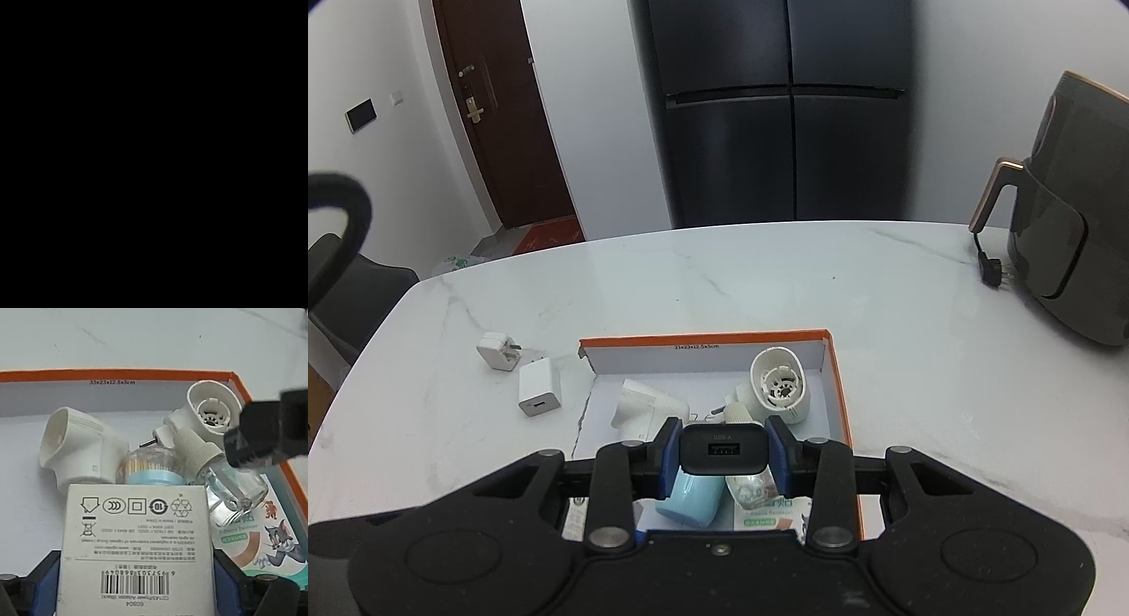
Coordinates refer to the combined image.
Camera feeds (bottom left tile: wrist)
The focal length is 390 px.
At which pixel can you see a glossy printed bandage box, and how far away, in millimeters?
(274, 548), 264 millimeters

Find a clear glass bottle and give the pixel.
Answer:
(235, 488)

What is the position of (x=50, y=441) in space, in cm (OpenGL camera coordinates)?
(-7.7, 1.6, -28.3)

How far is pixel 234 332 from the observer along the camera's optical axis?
1.711ft

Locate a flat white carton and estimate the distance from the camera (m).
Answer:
(137, 573), 0.134 m

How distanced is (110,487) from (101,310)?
38.9cm

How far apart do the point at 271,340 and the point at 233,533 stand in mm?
376

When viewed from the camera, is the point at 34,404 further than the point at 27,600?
Yes

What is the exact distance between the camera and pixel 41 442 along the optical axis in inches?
12.41

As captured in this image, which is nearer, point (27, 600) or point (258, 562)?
point (27, 600)

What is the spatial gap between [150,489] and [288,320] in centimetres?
56.3

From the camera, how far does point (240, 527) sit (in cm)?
26.9

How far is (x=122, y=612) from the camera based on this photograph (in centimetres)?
12.5

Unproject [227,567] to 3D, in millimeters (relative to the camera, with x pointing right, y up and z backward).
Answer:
(25, -36, -128)

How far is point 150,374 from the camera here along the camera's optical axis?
33.6 centimetres

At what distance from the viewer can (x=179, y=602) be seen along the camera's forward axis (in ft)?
0.421

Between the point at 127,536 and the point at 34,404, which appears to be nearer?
the point at 127,536

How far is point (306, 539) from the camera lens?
271 mm

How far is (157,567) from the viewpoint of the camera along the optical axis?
0.136 m

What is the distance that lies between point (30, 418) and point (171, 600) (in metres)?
0.246

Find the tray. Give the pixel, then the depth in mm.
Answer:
(109, 375), 326 mm
